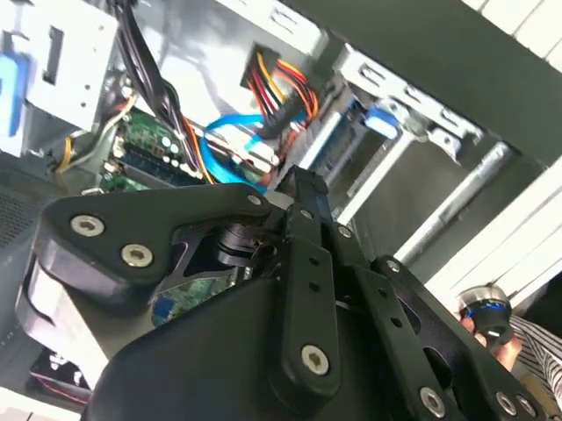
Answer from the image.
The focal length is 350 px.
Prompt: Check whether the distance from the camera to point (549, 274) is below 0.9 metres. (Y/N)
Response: Y

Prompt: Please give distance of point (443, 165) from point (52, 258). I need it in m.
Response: I get 0.227 metres.

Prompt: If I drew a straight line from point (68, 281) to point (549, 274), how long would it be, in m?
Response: 0.527 metres or so.

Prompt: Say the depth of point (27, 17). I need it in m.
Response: Approximately 0.159 metres.

